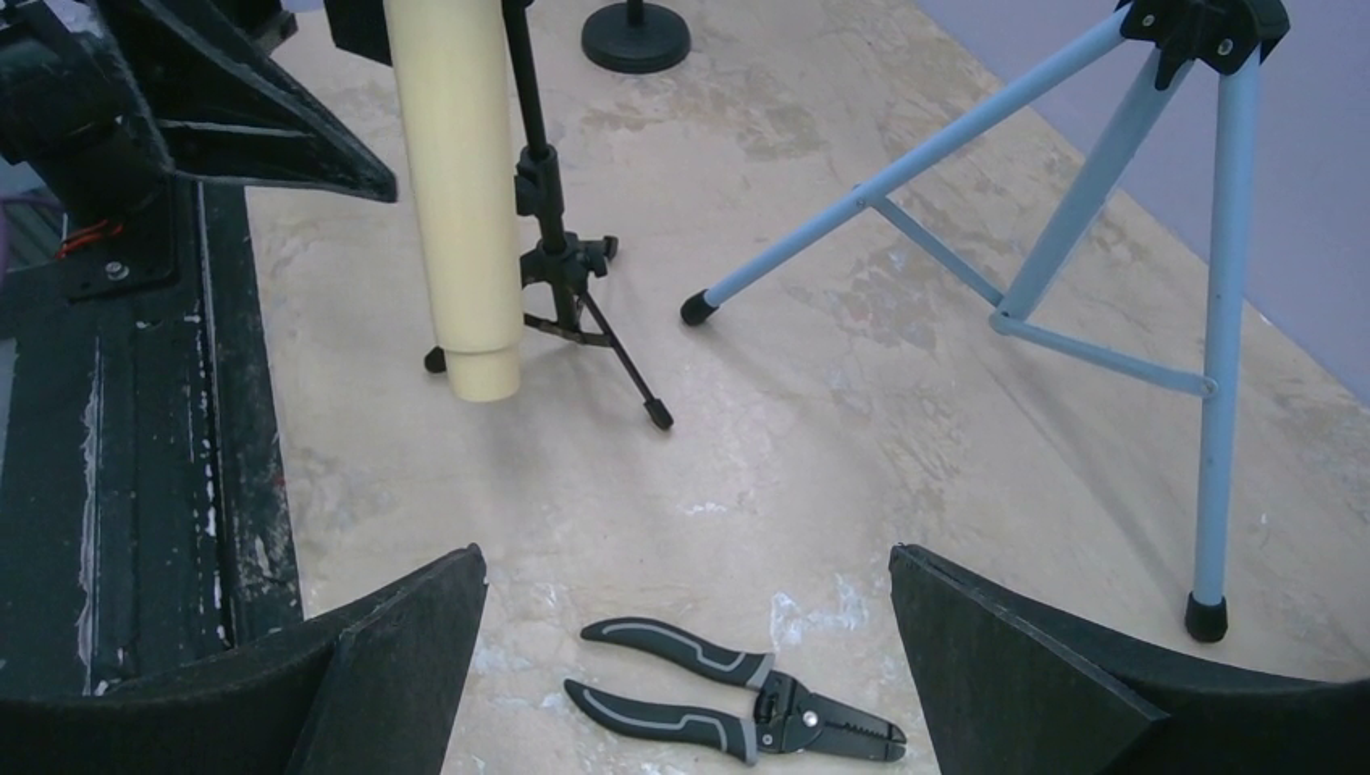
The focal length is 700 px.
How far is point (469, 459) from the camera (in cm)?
44.3
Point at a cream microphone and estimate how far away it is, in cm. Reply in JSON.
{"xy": [449, 55], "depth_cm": 20.8}
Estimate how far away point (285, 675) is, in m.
0.076
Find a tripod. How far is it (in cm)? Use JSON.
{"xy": [1225, 33], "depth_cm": 28.4}
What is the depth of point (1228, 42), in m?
0.285
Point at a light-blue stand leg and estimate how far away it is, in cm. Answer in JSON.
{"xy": [1239, 89], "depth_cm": 29.0}
